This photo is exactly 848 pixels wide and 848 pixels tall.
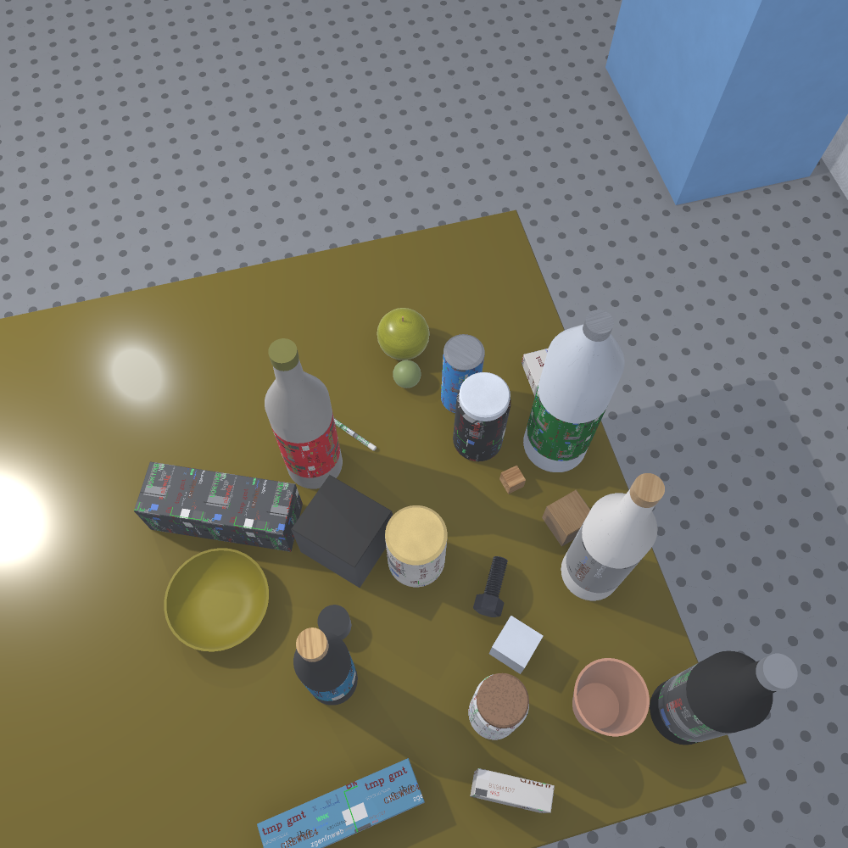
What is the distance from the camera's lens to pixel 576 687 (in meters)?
0.925

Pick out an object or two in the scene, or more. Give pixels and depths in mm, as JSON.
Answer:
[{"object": "cup", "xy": [610, 697], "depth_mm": 999}, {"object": "jar", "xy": [481, 416], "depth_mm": 1012}]

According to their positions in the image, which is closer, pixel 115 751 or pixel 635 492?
pixel 635 492

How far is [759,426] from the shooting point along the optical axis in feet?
6.077

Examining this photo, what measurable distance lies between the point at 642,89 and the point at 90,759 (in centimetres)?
197.9

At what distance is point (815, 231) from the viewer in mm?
2091

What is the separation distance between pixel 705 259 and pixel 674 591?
0.854 meters

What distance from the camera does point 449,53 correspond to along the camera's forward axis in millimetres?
2356

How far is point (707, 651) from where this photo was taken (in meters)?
1.637

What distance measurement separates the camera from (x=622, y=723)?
37.52 inches

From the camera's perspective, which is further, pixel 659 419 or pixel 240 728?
pixel 659 419

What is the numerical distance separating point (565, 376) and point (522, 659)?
34.0 cm

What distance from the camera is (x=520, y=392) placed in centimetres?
118.3

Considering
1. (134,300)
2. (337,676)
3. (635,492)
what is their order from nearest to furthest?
(635,492) < (337,676) < (134,300)

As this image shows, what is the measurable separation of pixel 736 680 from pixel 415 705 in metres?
0.386

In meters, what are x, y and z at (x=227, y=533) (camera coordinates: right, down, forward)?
(-0.249, 0.139, 1.048)

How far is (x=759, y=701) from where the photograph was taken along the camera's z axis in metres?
0.779

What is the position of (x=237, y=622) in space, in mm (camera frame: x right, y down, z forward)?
(-233, 249, 1034)
